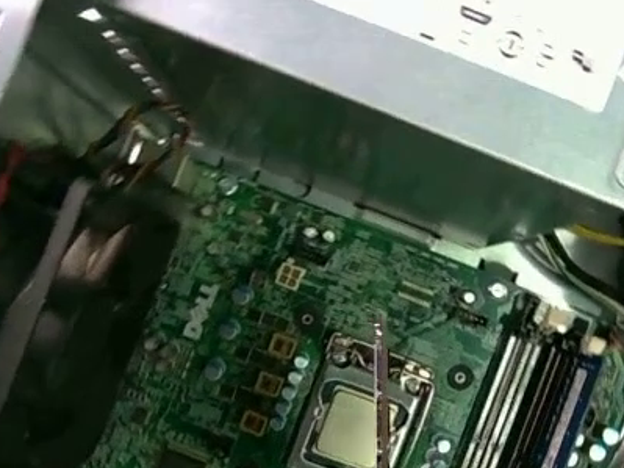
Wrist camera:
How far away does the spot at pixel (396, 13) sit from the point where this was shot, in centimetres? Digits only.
14.7
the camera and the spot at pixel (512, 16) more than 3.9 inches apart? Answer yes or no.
yes
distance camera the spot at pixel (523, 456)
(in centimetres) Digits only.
26.9
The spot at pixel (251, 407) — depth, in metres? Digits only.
0.278
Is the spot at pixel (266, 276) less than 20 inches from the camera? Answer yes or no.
yes
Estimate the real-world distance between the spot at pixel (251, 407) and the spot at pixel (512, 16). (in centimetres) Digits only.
19.9
